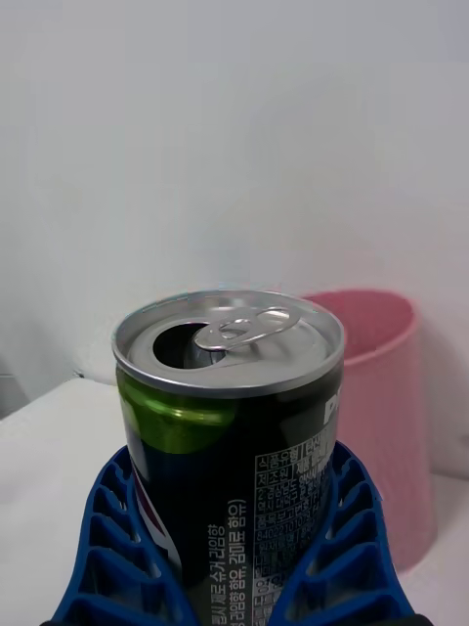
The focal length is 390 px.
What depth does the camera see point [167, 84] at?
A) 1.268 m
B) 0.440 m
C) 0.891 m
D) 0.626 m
B) 0.440 m
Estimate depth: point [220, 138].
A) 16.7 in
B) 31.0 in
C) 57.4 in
A) 16.7 in
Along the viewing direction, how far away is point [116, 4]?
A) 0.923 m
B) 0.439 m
B) 0.439 m
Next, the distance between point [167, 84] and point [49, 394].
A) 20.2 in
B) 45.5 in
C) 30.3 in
C) 30.3 in
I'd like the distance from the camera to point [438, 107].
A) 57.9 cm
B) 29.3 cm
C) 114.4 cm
B) 29.3 cm
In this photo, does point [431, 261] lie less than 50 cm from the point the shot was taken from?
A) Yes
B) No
A) Yes
